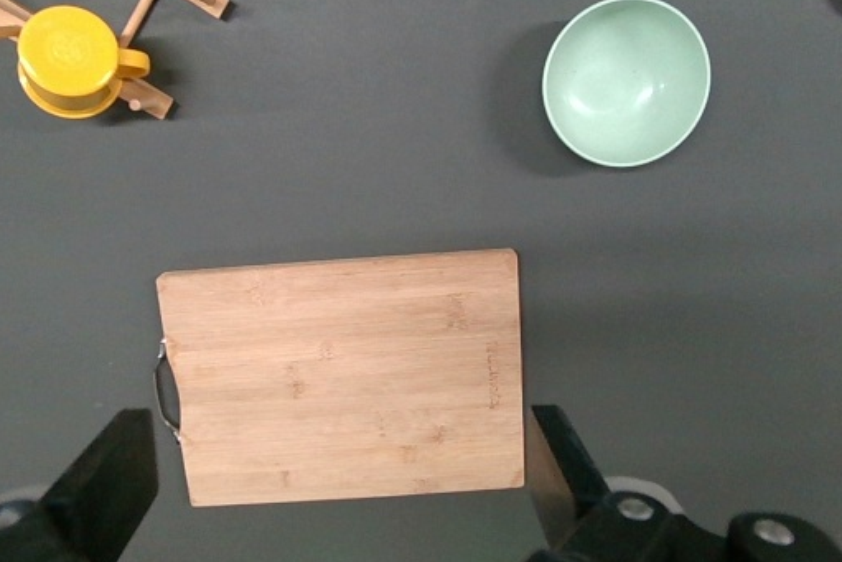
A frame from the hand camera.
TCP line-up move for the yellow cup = Left by 21.4 centimetres, up by 13.7 centimetres
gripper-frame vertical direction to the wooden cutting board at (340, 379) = Down
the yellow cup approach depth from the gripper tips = 30.7 centimetres
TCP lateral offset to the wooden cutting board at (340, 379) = Left by 3.2 centimetres
